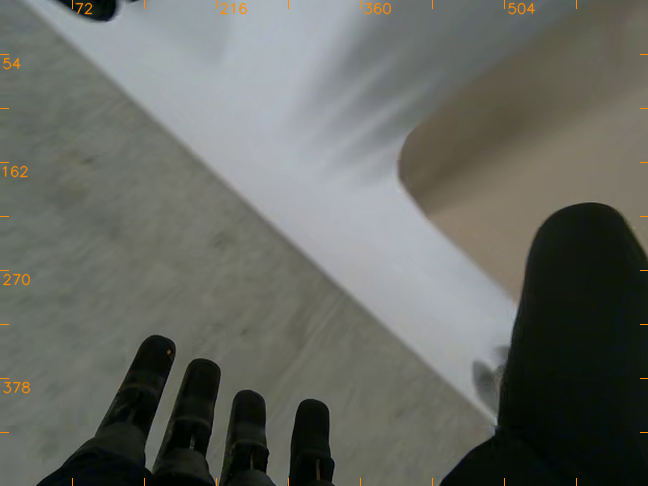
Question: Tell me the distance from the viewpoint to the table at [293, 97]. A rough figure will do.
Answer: 348 mm

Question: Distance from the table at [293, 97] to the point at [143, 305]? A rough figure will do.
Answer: 364 mm

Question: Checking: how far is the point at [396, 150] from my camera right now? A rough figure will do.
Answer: 322 mm

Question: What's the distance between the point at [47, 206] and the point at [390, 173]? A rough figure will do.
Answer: 443 mm

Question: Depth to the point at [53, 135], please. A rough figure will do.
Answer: 532 mm

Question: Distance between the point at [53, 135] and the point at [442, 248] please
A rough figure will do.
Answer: 508 mm

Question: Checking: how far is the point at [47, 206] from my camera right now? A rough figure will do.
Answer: 519 mm

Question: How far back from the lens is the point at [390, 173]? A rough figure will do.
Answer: 350 mm

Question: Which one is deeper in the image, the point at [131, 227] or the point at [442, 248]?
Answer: the point at [131, 227]

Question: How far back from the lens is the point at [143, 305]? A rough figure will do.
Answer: 553 mm

